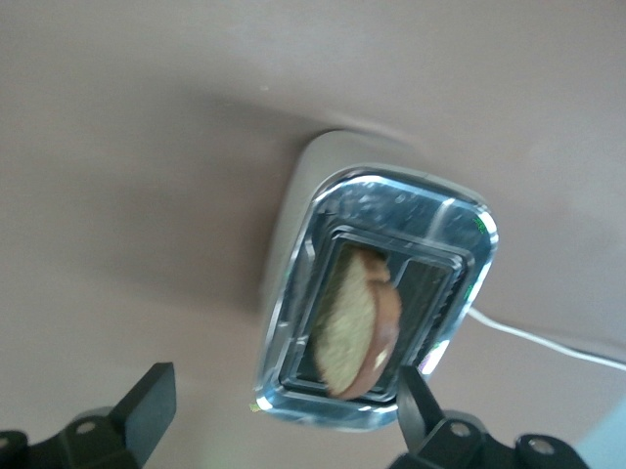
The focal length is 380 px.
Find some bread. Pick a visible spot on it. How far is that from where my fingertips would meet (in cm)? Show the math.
Where the fingertips would meet: pixel (290, 373), depth ≈ 16.4 cm
Bread: pixel (355, 329), depth ≈ 26.7 cm
Ahead = object depth - fingertip depth = 26.7 - 16.4 = 10.3 cm
Right of the fingertips ≈ 3.9 cm
Down from the fingertips ≈ 0.6 cm
Distance = √(ahead² + right² + down²) = √(10.3² + 3.9² + 0.6²) = 11.0 cm
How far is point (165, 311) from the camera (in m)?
0.50
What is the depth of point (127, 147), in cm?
41.0
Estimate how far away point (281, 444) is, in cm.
62.6
